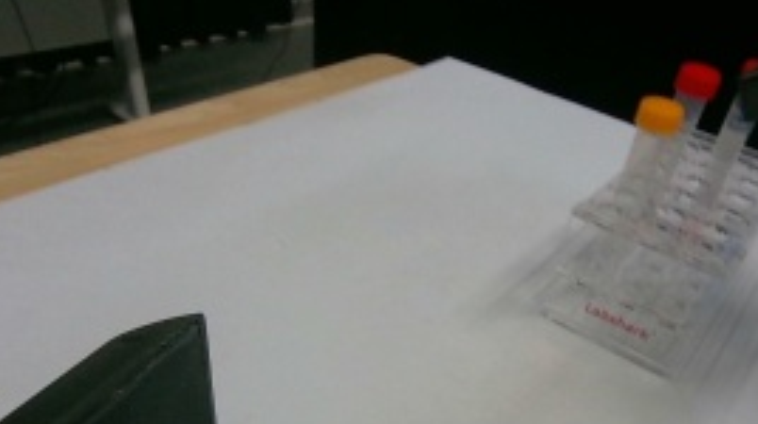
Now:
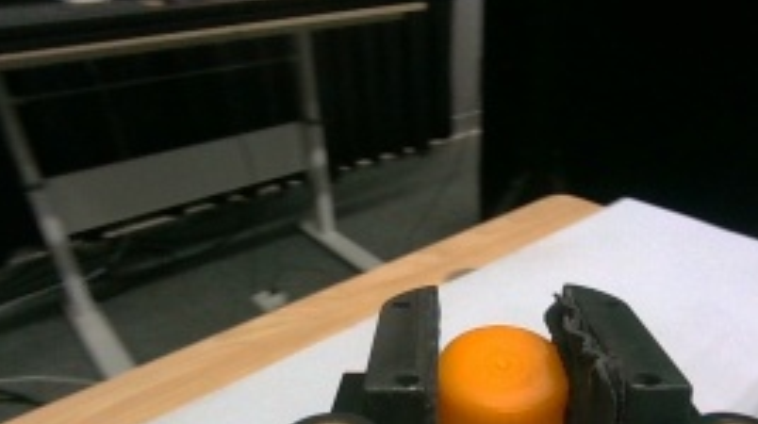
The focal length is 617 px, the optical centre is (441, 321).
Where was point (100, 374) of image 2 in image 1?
out of view
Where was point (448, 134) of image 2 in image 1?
[289, 19]
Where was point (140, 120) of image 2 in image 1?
out of view
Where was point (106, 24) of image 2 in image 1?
out of view
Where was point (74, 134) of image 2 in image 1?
out of view
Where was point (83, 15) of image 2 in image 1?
out of view
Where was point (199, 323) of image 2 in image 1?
out of view
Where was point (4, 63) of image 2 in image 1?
out of view
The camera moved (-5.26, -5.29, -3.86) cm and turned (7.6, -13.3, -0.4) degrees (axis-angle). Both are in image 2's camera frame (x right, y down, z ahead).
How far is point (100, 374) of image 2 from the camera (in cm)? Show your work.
In image 1: out of view, so can't triangulate
Depth ~ 146.0 cm
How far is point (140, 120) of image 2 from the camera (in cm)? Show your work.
In image 1: out of view, so can't triangulate
Depth ~ 181.2 cm
